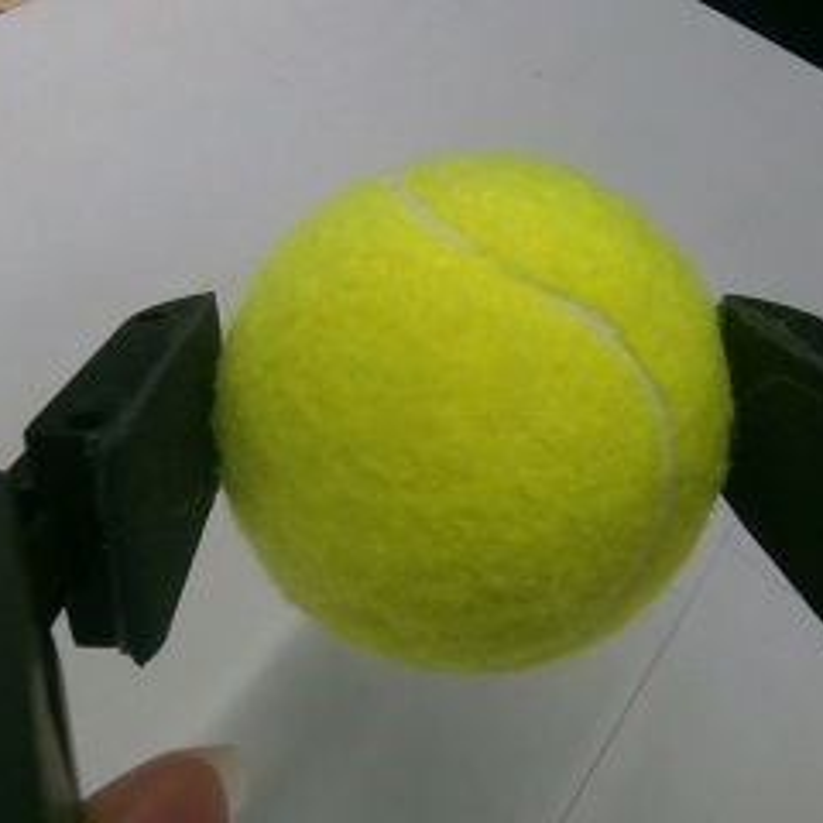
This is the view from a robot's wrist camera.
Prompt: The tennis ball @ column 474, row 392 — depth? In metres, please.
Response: 0.081 metres

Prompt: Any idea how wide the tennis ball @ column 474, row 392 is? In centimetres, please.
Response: 6.6 centimetres

